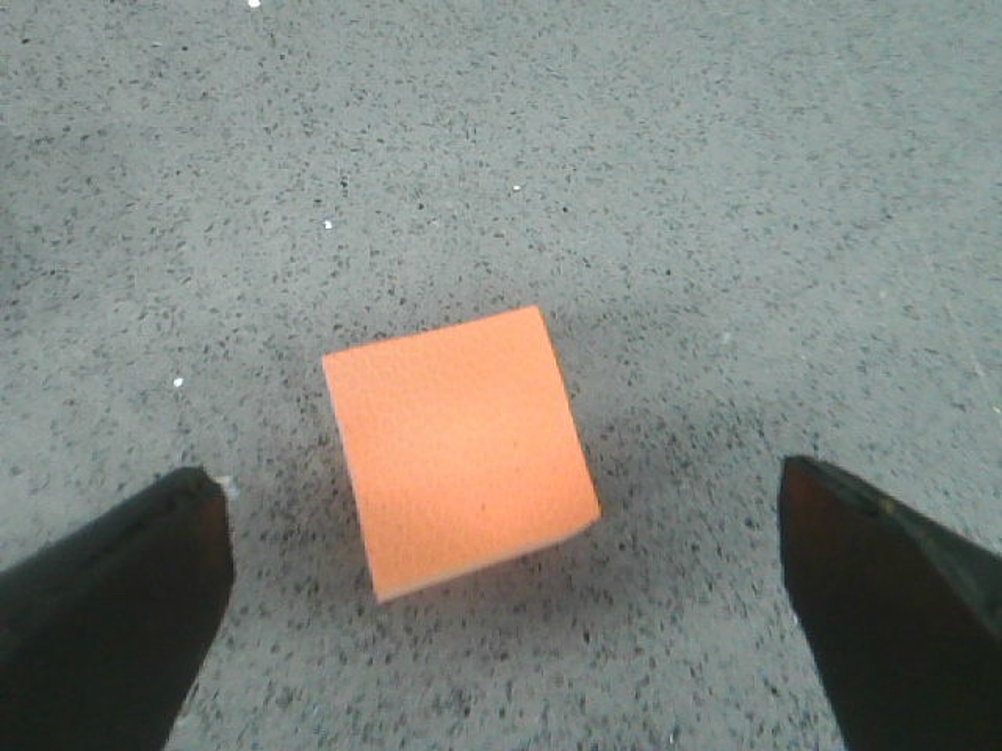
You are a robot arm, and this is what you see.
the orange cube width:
2.3 in
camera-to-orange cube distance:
7.5 in
